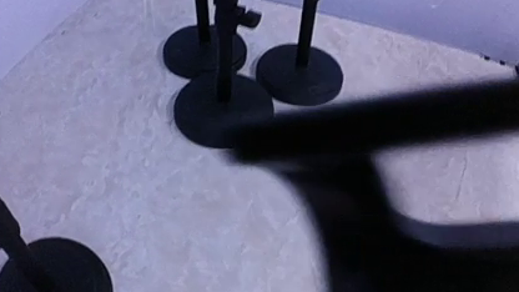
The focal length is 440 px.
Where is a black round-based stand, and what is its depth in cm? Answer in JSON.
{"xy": [315, 84], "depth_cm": 54.1}
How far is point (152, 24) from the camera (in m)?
0.633
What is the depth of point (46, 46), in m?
0.581
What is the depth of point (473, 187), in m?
0.458
